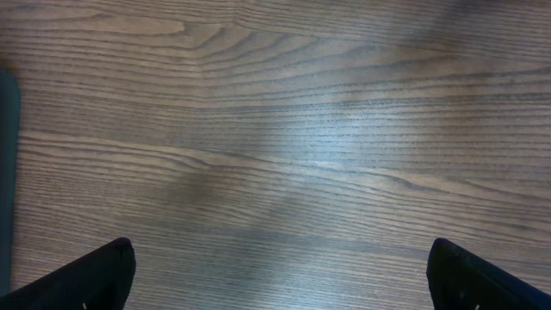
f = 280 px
camera range to point (115, 118) (m) ... 0.27
which nearer point (452, 58) vs point (433, 266) ... point (433, 266)
depth to point (200, 262) (m) ... 0.27
